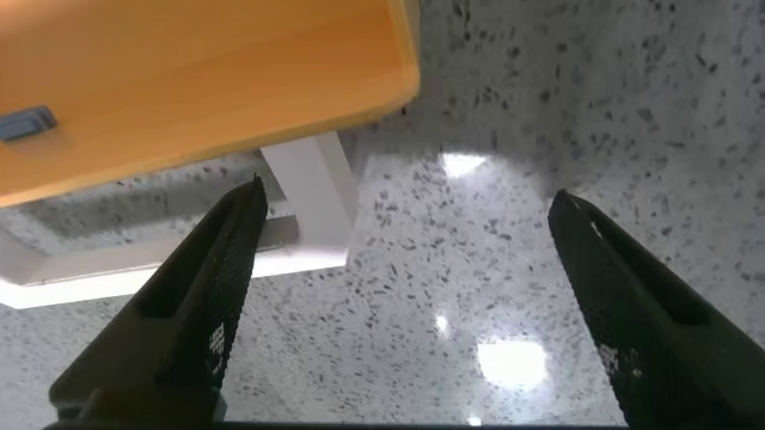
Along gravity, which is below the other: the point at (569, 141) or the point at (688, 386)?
point at (569, 141)
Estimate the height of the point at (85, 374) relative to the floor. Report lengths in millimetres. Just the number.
85
